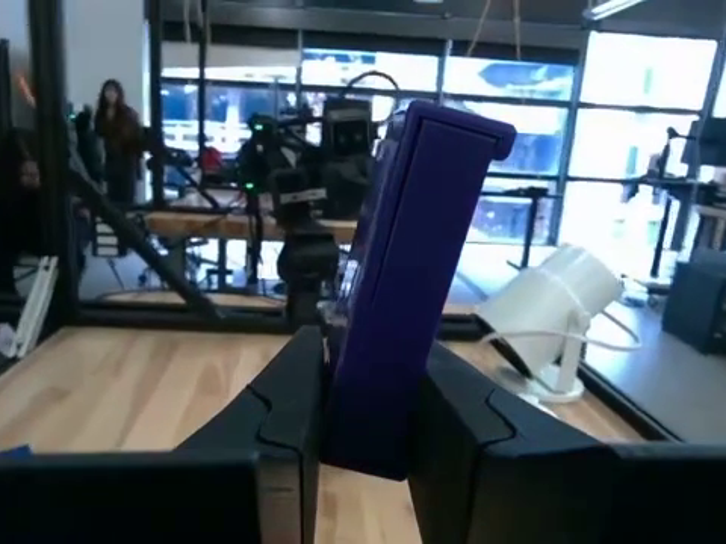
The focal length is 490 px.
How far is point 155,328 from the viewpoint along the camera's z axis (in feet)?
2.381

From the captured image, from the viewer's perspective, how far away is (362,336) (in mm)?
80

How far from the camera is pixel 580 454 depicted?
43 millimetres

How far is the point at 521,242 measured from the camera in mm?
4604

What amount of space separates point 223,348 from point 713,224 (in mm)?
3911

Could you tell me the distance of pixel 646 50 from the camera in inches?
164.06

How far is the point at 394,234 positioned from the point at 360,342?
0.018 metres

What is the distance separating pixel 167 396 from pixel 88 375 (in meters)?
0.115

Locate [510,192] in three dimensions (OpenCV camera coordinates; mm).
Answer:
(1275, -697, 4437)

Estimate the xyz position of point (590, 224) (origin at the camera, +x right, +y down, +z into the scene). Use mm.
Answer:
(1966, -417, 4469)

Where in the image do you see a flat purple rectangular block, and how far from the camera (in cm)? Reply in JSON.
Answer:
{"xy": [404, 287], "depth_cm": 7.9}

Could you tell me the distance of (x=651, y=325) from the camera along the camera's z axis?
345.0 cm

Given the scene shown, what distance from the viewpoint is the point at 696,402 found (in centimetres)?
243.2

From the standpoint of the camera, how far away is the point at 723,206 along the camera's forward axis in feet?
11.350

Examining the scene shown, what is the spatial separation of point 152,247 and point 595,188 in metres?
4.409

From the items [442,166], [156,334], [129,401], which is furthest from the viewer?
[156,334]

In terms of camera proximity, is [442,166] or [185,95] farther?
[185,95]

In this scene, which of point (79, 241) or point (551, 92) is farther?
point (551, 92)
